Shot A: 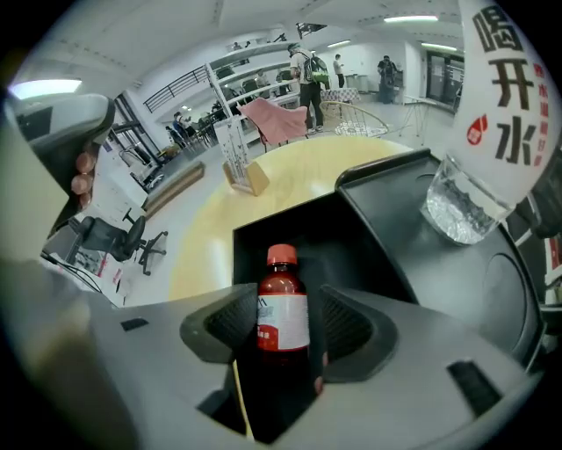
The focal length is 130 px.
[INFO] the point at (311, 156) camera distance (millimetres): 294
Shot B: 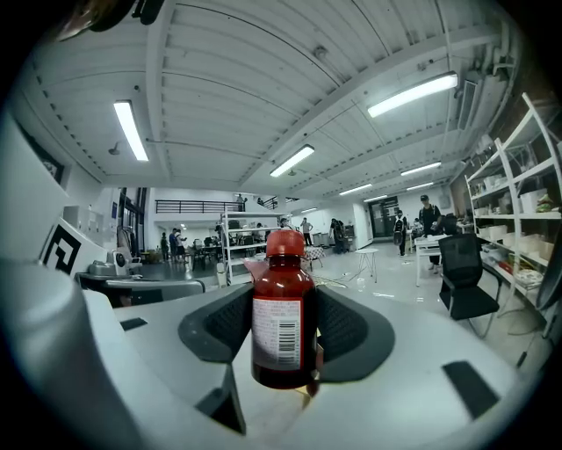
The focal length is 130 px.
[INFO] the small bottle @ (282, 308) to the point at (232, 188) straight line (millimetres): 4146
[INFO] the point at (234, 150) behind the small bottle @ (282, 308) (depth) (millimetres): 2299
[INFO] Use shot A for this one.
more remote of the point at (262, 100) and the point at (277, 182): point at (262, 100)
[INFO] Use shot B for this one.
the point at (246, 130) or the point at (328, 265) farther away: point at (328, 265)
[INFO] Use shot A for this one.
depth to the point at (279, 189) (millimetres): 255
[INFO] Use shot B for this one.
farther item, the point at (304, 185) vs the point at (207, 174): point at (304, 185)
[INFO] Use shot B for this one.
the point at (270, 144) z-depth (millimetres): 2337
